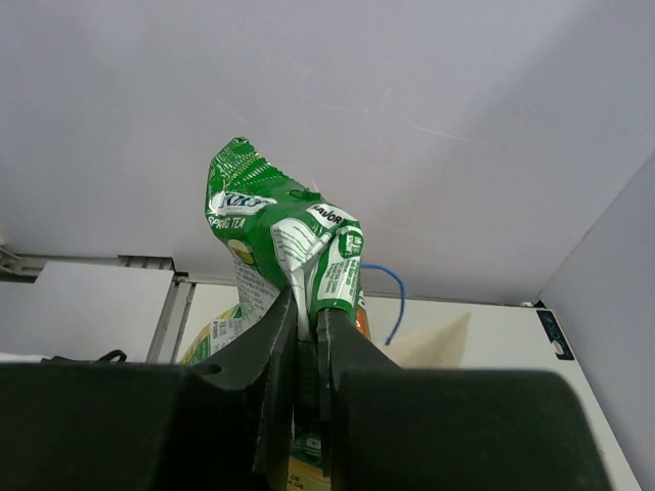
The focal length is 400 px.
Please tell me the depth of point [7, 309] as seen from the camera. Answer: 63.9 centimetres
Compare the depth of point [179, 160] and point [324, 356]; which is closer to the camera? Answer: point [324, 356]
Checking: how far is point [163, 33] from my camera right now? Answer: 46.9 centimetres
